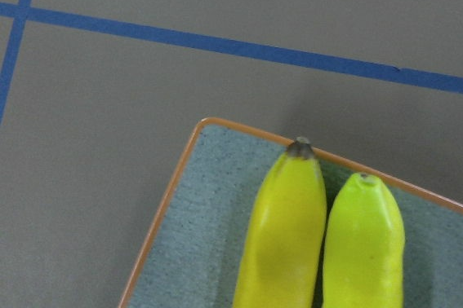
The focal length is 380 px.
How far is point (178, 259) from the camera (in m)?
0.20
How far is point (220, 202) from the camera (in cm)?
20.1
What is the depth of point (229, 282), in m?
0.21
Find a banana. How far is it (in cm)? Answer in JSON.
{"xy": [280, 259], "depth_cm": 17.6}
